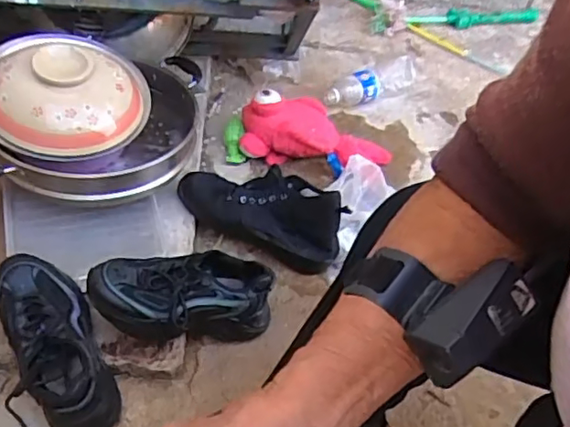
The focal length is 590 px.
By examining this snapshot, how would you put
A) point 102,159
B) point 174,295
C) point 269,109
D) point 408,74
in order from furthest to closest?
point 408,74, point 269,109, point 102,159, point 174,295

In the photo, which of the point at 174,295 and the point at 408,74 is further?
the point at 408,74

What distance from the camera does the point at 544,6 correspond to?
5.176 ft

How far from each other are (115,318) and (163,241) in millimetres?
197

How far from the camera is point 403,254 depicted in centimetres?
33.3

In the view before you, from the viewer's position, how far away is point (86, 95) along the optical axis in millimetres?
811

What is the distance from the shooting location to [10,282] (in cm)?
69.9

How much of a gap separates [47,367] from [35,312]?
0.072 meters

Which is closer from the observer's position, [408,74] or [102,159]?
[102,159]

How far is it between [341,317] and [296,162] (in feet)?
2.537

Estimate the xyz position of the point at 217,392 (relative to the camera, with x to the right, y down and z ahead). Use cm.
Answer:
(-9.0, 23.2, 73.6)

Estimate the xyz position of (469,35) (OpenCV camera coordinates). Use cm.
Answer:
(43.2, -42.3, 150.0)

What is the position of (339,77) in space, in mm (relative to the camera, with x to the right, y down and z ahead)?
(109, -288, 1303)

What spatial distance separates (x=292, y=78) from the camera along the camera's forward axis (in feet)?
4.090

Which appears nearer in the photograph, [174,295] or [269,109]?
[174,295]

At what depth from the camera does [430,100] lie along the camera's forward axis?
4.228ft

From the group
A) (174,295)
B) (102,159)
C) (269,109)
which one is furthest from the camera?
(269,109)

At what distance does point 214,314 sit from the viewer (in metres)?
0.750

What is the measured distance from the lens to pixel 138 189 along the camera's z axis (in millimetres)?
839

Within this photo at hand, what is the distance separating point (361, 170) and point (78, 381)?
1.833 ft

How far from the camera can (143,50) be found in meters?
1.062

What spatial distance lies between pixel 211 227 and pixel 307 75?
1.690 ft

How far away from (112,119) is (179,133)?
6.64 inches
